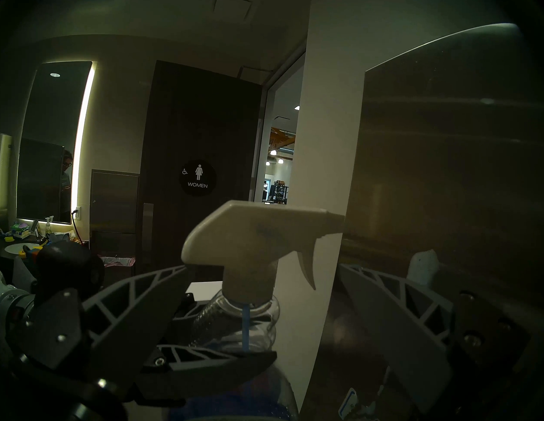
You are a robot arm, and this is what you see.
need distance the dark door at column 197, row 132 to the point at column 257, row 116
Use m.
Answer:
0.55 m
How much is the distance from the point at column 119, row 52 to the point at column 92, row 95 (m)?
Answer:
0.43 m
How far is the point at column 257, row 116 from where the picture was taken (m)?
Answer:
1.82 m
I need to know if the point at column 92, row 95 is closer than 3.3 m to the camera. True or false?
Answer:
True
